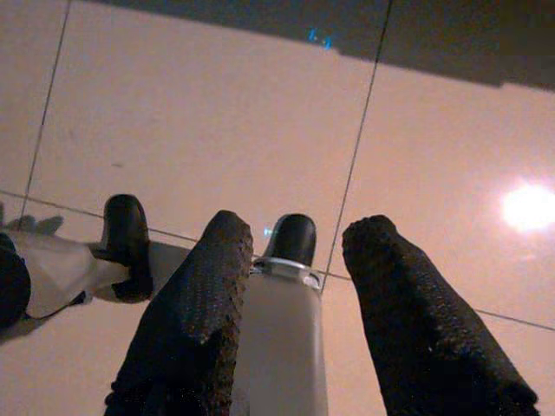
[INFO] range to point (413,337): 6 cm
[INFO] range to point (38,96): 64 cm
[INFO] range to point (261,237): 60 cm
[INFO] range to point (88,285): 45 cm
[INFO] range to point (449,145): 58 cm
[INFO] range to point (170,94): 62 cm
